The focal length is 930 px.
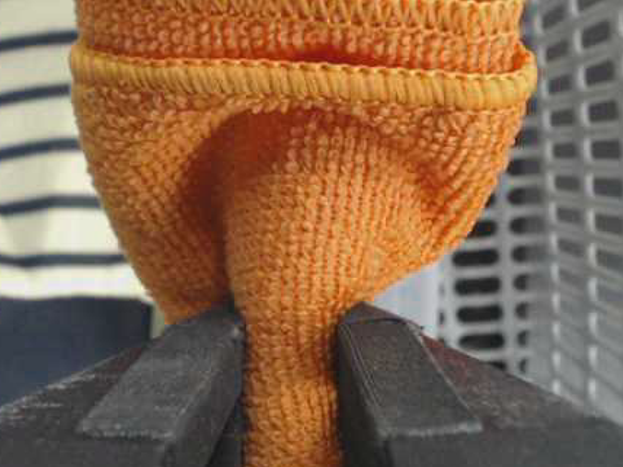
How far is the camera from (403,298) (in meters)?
0.342

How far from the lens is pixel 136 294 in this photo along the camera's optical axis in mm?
301

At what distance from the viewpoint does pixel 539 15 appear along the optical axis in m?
0.403

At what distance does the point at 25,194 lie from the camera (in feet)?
0.968

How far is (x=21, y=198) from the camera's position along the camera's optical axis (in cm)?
29.5

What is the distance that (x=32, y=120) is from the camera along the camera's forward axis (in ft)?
0.987

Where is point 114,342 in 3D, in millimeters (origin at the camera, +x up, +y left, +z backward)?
(-36, 64, -301)

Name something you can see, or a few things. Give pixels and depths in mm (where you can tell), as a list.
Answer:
- orange cloth (300, 147)
- navy-and-cream striped slipper (9, 147): 300 mm

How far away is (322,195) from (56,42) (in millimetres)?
206

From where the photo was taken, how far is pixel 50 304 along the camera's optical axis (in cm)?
29.8

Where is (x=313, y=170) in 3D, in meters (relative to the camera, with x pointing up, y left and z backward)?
(0.009, 0.000, -0.131)

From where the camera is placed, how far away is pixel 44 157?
29.6 centimetres
